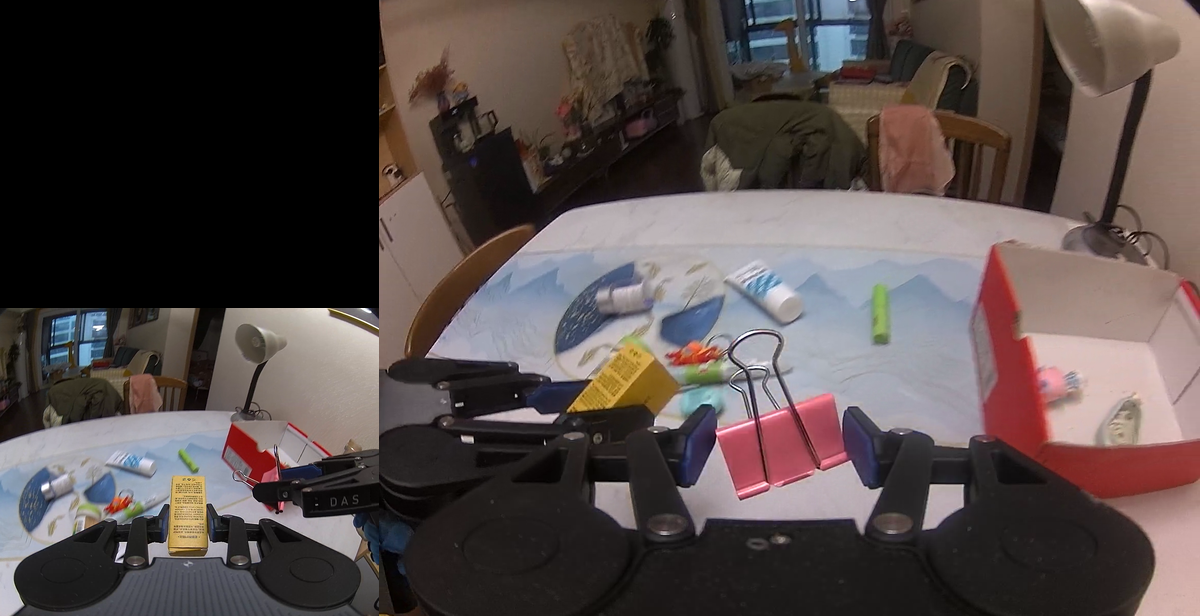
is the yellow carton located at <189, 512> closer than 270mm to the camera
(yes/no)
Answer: yes
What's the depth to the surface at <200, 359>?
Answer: 4224mm
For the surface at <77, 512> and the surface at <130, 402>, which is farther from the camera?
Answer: the surface at <130, 402>
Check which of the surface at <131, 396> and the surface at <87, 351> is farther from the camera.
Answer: the surface at <87, 351>
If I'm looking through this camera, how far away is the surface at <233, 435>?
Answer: 434mm
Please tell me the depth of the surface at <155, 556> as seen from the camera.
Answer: 256mm
